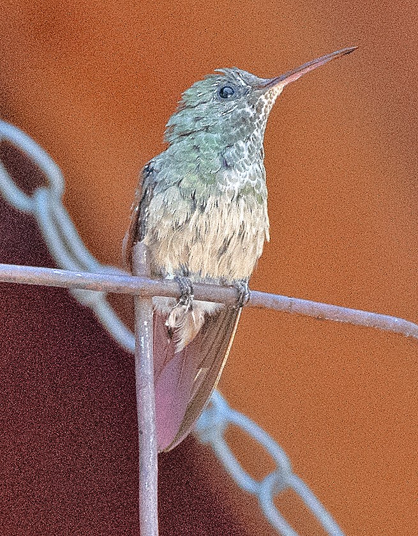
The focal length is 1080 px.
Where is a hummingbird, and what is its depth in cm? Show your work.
Pixel: (203, 229)
Edges: (165, 449), (235, 69)
Apparent size = √((235 - 165)² + (449 - 69)²) = 386 px
Physical size ≈ 7.8 cm
Distance from the camera = focal length × physical size / apparent size = 1080 × 7.8 / 386 = 21.8 cm
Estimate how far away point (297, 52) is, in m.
0.25
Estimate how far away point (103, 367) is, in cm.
25.6
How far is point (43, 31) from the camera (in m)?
0.25
